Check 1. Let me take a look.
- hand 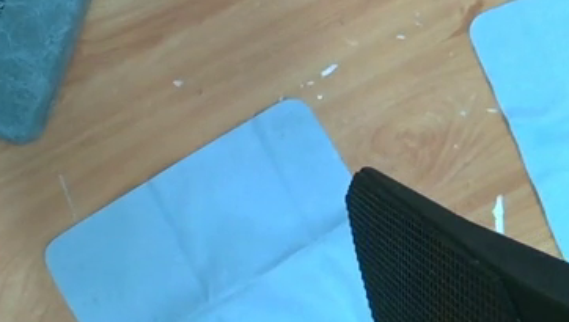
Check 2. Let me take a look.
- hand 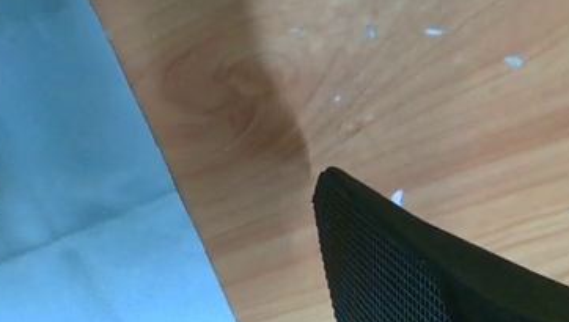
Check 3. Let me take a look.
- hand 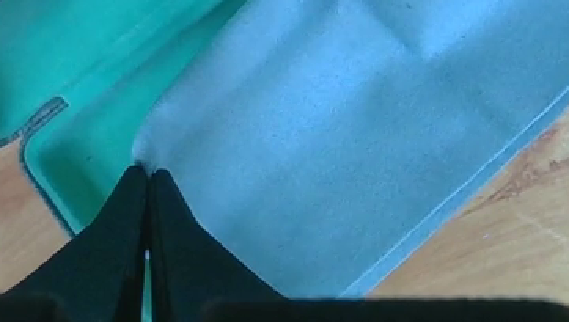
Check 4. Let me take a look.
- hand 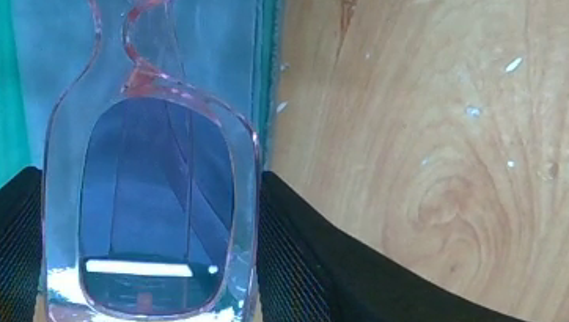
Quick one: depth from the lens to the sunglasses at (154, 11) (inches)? 5.1 inches
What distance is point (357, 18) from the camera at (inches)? 6.5 inches
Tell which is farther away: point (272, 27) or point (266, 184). point (272, 27)
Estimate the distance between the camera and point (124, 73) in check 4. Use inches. 5.1 inches
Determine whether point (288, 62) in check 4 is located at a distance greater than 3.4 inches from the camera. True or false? true
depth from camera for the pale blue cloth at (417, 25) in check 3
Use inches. 6.0 inches
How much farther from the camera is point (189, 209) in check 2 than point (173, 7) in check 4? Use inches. 1.1 inches
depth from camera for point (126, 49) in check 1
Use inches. 11.7 inches
